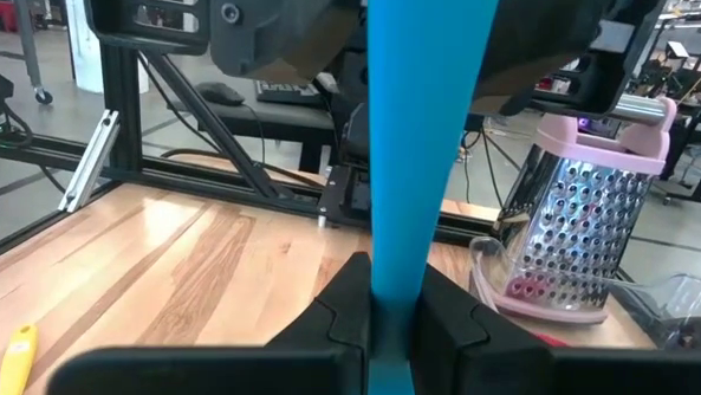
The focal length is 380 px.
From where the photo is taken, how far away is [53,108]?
282.9 cm

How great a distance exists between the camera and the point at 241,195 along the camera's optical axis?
57.9 cm

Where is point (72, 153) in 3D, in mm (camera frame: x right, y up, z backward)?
(-444, 71, -606)

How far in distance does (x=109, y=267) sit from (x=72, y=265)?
0.04m

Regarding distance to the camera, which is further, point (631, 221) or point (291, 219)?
point (291, 219)

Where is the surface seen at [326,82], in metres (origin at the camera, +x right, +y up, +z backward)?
(-0.057, 0.276, -0.921)

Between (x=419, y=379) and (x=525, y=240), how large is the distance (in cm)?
38.4

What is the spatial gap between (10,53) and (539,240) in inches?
176.69

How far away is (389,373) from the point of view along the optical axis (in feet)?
0.29

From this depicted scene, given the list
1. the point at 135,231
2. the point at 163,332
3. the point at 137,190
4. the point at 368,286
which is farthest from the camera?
the point at 137,190

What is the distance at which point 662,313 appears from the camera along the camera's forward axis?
17.29 inches

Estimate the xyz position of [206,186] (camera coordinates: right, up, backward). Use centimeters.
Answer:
(-21.9, 1.7, -58.0)

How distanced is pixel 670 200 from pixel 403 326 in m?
5.37

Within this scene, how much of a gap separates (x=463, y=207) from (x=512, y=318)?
293 millimetres

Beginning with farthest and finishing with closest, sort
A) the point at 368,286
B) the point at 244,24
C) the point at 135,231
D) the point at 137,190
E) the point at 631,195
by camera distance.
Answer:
the point at 137,190
the point at 135,231
the point at 631,195
the point at 244,24
the point at 368,286

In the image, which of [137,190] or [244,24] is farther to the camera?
[137,190]

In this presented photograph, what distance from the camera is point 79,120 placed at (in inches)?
107.11

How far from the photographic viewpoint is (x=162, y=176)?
22.93 inches

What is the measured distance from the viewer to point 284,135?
86.5 cm

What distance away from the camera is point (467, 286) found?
19.06 inches

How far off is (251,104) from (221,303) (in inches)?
23.48

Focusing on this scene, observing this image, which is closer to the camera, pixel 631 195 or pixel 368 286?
pixel 368 286

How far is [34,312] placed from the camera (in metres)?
0.33
